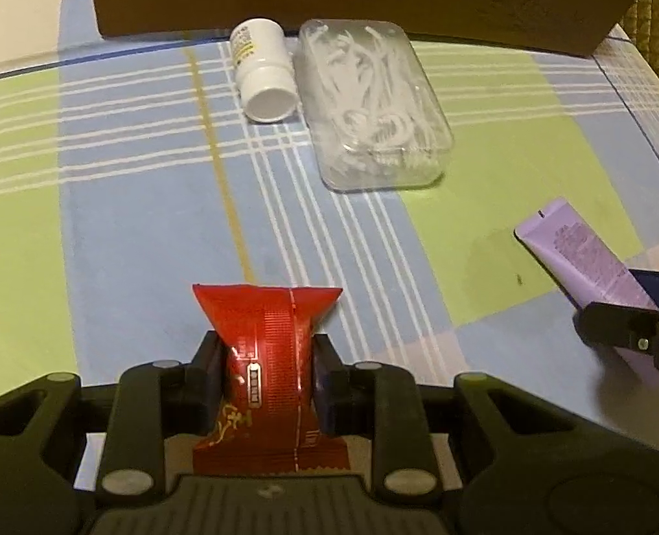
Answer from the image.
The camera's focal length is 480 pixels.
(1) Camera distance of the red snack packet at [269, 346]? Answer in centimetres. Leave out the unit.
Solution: 14.2
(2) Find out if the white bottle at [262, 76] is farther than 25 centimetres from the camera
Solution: Nope
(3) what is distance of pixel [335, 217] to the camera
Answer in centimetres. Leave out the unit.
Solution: 20.5
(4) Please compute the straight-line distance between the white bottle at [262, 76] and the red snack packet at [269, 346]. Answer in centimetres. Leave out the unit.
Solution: 12.1
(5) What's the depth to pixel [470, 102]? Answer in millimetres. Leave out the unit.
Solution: 254
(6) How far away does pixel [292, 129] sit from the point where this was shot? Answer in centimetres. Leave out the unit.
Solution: 21.8
